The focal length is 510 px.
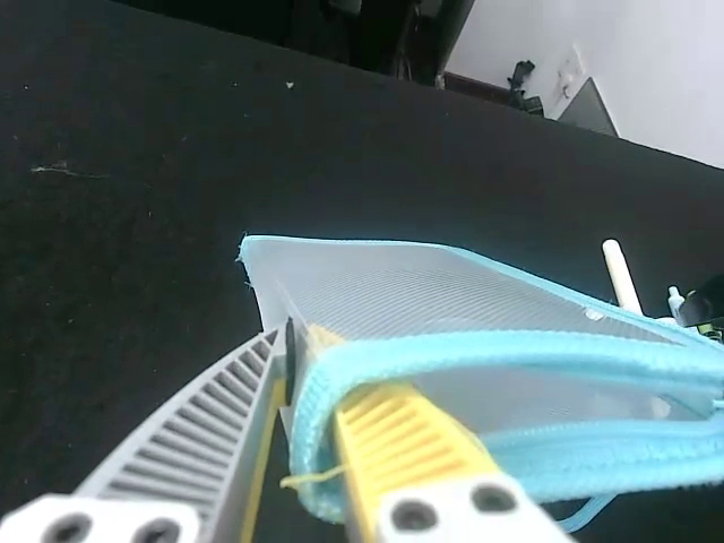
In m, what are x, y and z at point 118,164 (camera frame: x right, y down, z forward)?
(-0.154, -0.067, 0.343)

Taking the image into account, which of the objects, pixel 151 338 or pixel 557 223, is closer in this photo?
pixel 151 338

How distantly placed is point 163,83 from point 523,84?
1.18 meters

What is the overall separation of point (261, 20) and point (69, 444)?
1.941 feet

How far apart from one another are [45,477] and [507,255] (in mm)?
304

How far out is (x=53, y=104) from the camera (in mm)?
365

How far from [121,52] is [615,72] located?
3.276 ft

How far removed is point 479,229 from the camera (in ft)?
1.26

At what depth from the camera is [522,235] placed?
0.39 m

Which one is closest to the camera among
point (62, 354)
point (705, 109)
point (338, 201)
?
point (62, 354)

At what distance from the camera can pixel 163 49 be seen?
0.44 meters

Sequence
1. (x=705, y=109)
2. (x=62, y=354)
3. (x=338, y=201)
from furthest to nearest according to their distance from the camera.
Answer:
(x=705, y=109) → (x=338, y=201) → (x=62, y=354)

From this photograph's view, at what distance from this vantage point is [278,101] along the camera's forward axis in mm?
430

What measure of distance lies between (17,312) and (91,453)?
8.7 centimetres

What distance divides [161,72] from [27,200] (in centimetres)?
16.5

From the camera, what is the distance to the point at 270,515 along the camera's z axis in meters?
0.23

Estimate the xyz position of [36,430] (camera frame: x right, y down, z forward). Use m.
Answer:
(-0.138, 0.073, 0.227)

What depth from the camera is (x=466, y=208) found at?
39.7 cm

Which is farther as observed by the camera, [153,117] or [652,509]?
[153,117]

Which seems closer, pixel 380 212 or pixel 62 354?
pixel 62 354

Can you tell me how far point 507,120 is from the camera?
496mm

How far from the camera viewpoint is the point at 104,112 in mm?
372

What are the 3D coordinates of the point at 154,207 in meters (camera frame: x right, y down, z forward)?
(-0.123, -0.036, 0.326)
